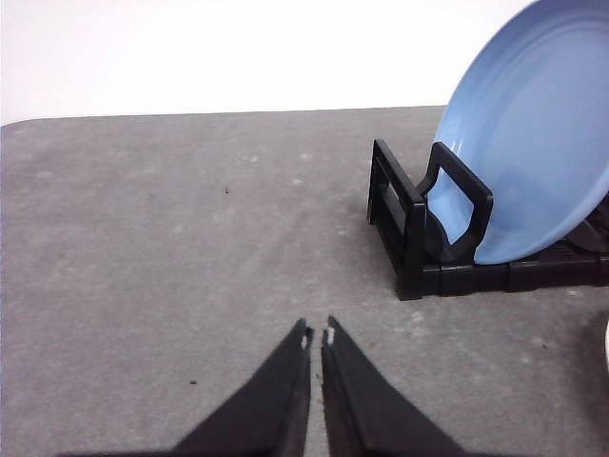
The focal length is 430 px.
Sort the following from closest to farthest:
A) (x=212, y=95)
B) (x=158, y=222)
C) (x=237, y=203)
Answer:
(x=158, y=222)
(x=237, y=203)
(x=212, y=95)

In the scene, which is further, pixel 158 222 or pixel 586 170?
pixel 158 222

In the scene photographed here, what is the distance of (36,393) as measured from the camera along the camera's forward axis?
246mm

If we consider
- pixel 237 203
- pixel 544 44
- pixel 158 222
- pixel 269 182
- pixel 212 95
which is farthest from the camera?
pixel 212 95

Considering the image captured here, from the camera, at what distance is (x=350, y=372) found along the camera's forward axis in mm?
93

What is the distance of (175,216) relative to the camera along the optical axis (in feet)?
1.366

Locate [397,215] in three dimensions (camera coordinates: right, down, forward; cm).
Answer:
(6.3, -1.0, 33.8)

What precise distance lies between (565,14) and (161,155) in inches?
17.64

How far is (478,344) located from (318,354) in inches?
7.86

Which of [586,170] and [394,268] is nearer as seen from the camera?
[586,170]

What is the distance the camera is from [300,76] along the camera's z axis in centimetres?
69.0

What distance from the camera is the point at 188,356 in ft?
0.884

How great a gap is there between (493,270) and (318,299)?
0.421ft

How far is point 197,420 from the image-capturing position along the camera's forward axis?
232mm

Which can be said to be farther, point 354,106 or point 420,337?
point 354,106

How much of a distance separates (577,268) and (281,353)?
29.8 cm

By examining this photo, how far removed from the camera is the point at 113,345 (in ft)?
0.910

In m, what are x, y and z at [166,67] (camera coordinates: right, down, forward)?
(-0.231, -0.246, 0.664)

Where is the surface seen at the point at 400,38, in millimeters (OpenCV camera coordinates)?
(129, -294, 675)

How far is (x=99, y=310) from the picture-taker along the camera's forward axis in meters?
0.304

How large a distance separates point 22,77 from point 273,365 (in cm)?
75.1

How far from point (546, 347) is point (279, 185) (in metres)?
0.302

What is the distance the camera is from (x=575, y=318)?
0.299 metres
